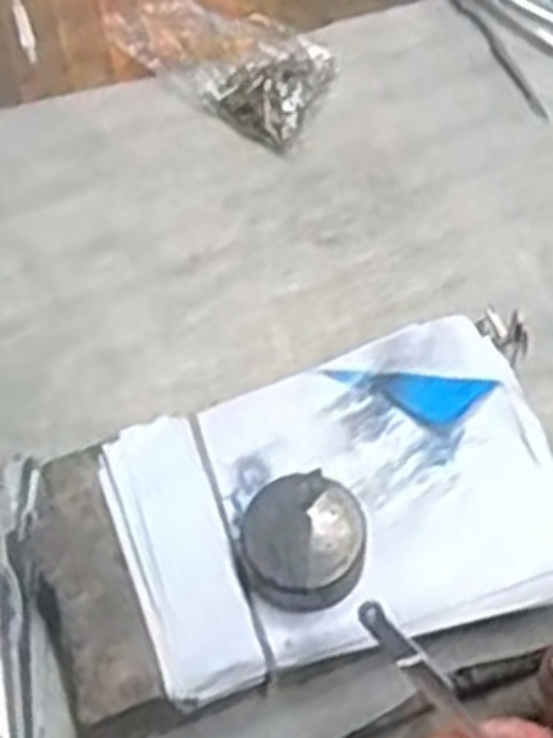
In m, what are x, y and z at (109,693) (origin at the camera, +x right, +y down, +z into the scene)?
(-0.049, 0.096, 0.379)

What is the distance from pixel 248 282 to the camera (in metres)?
0.49

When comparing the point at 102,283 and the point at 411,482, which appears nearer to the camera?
the point at 411,482

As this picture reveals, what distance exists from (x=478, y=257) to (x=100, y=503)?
186 mm

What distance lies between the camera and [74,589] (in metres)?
0.39

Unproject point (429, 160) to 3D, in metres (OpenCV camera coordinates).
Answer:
(0.066, -0.089, 0.515)

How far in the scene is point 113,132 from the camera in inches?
20.78

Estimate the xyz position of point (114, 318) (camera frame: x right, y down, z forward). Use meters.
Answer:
(-0.063, -0.020, 0.488)

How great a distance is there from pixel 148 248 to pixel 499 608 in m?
0.21

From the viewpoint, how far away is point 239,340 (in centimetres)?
48.1

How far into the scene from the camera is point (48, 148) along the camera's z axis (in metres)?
0.52

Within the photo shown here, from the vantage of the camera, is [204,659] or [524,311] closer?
[204,659]

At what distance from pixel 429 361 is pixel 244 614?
0.10 m

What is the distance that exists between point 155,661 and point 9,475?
0.10m

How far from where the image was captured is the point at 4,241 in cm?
50.3

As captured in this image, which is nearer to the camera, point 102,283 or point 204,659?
point 204,659

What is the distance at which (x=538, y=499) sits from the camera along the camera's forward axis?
0.40 m

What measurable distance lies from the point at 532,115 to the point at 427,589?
237 millimetres

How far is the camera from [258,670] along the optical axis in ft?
1.25

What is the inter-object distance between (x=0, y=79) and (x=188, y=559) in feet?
0.85

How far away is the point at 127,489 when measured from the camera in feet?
1.34
